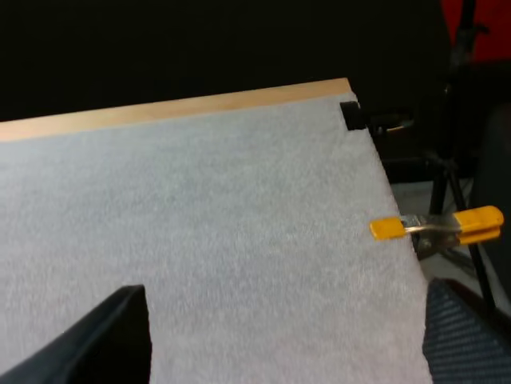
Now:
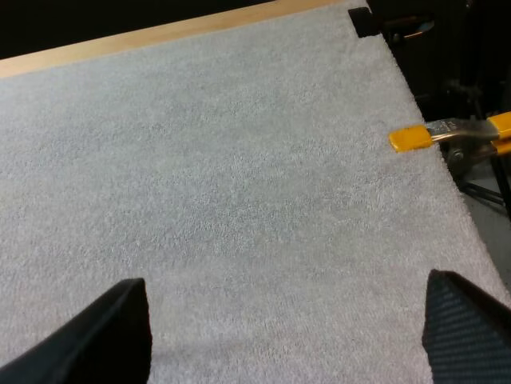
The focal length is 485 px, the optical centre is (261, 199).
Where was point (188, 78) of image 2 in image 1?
[199, 154]
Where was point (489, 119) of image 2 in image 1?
[454, 215]
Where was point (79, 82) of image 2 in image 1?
[101, 149]
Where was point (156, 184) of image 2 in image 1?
[170, 253]
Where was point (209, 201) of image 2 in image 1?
[215, 272]
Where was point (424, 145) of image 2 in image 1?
[398, 235]
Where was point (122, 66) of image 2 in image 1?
[140, 138]
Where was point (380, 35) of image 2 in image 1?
[366, 129]
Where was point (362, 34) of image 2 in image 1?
[351, 128]
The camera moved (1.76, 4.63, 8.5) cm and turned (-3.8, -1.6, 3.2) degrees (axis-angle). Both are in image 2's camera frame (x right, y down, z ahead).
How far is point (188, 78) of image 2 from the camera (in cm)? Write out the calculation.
Match in image 1: (199, 154)
Lens distortion: small
With the camera's turn undone = (199, 154) rotated by (3.8, 1.6, -3.2) degrees = (209, 125)
Parallax in y = 125 - 78 = 47 px
Pixels from centre = 125 - 199 = -74 px
Depth = (focal length × move down - pixels from centre × move ahead) / parallax = (485 × 4.63 - (-74) × 8.5) / 47 = (2245.55 - (-629)) / 47 = 2874.55 / 47 = 61.2 cm
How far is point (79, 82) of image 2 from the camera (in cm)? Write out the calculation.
Match in image 1: (101, 149)
Lens distortion: small
With the camera's turn undone = (101, 149) rotated by (3.8, 1.6, -3.2) degrees = (111, 125)
Parallax in y = 125 - 82 = 43 px
Pixels from centre = 125 - 199 = -74 px
Depth = (focal length × move down - pixels from centre × move ahead) / parallax = (485 × 4.63 - (-74) × 8.5) / 43 = (2245.55 - (-629)) / 43 = 2874.55 / 43 = 66.9 cm
